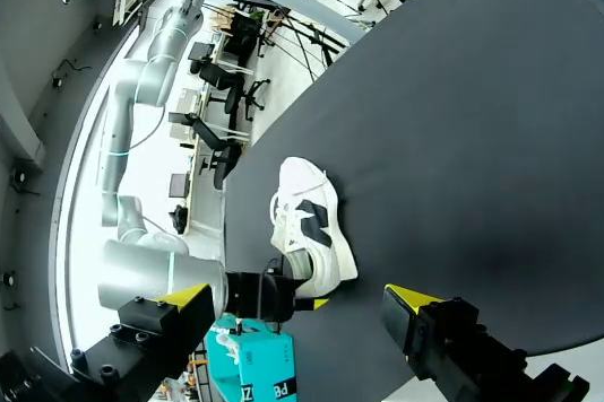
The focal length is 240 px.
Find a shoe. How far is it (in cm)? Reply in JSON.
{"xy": [309, 237], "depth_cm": 41.7}
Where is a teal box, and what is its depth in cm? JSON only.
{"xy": [257, 385], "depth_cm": 46.3}
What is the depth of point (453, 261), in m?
0.276
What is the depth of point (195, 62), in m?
2.802
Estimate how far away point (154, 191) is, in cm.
297.6
